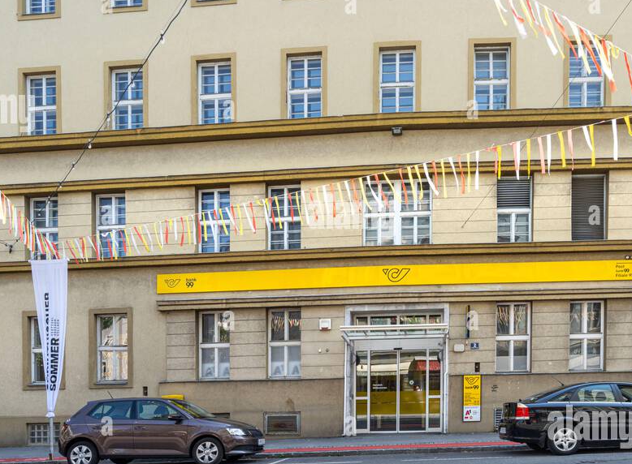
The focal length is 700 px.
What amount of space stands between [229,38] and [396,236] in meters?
7.05

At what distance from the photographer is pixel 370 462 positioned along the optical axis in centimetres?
1321

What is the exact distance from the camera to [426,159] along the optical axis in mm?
17959

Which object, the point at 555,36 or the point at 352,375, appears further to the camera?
the point at 352,375

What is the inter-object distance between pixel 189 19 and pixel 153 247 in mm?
6344

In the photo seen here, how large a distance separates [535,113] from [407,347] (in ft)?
22.4

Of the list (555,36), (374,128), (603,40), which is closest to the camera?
(603,40)

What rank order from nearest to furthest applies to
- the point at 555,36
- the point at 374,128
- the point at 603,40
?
the point at 603,40 < the point at 555,36 < the point at 374,128

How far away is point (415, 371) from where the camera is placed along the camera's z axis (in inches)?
719

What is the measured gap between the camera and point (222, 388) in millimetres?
18529

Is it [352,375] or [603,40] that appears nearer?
[603,40]

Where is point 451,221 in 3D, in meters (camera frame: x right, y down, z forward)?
(3.53, -0.28, 18.08)

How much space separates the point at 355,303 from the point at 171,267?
5085 mm

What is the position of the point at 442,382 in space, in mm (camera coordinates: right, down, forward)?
(3294, 3925, 17941)

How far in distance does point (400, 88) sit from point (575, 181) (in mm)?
5234

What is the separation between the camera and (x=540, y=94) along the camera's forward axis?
18.0 meters

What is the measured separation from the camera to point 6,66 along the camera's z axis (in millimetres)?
20450

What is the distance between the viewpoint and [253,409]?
18.3m

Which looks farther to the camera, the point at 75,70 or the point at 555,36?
the point at 75,70

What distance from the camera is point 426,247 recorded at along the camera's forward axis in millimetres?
17842

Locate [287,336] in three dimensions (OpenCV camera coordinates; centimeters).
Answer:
(-74, 281, 1875)

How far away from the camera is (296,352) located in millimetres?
18661

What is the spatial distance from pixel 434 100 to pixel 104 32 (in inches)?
370
